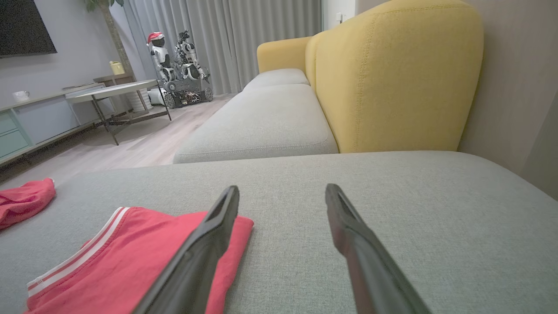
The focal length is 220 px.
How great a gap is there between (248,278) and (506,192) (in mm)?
418

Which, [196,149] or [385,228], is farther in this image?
[196,149]

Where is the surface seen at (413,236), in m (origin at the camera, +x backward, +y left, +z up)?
(-0.267, -0.168, -0.079)

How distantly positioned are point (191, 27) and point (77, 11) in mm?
1444

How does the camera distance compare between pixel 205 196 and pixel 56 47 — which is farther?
pixel 56 47

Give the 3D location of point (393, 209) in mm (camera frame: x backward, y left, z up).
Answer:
(-309, -165, -52)

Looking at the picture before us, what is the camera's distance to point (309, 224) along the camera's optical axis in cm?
29.8

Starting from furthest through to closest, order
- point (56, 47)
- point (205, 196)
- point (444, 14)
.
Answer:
point (56, 47) → point (444, 14) → point (205, 196)

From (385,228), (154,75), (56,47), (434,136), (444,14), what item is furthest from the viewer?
(154,75)

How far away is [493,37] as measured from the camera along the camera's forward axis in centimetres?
45.5

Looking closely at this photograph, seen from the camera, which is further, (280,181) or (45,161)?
(45,161)

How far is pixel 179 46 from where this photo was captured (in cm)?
314.3

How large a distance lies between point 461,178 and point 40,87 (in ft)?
11.296

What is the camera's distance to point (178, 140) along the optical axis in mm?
1869

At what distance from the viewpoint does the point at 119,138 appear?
7.037ft

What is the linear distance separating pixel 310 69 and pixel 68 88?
2.684 metres

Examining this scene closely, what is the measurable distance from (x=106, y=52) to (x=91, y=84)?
0.958 m

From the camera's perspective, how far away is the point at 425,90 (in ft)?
1.653

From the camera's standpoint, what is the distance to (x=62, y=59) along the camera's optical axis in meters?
2.323

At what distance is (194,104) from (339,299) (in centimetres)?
354.5

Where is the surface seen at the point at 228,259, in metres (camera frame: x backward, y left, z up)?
(-0.239, 0.057, -0.096)

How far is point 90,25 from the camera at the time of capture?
8.766ft

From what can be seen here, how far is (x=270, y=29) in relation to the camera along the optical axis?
3324 millimetres
